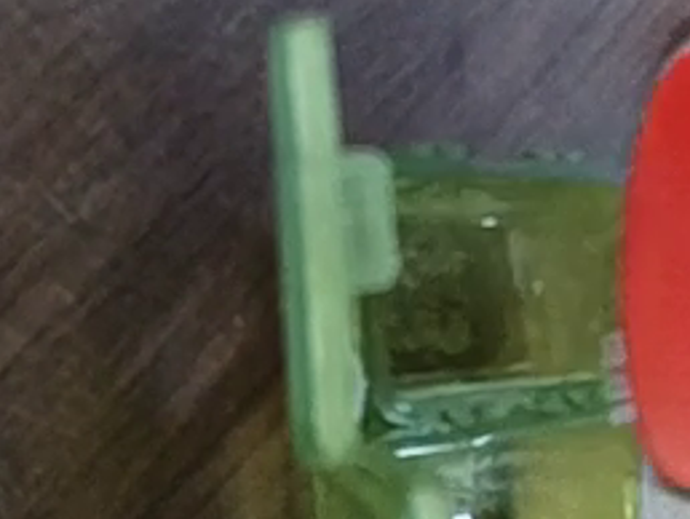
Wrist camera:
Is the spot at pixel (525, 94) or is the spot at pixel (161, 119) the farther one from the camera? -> The spot at pixel (525, 94).
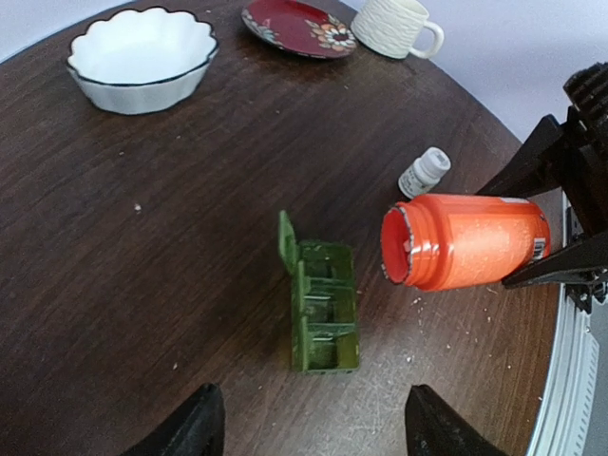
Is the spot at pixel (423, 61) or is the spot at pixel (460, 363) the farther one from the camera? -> The spot at pixel (423, 61).
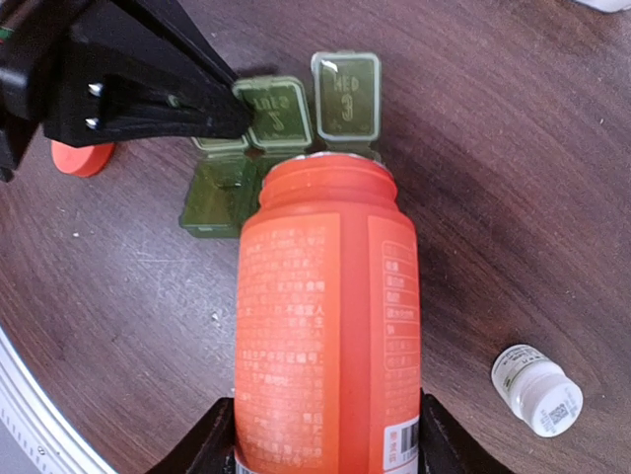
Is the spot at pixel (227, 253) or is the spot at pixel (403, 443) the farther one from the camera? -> The spot at pixel (227, 253).
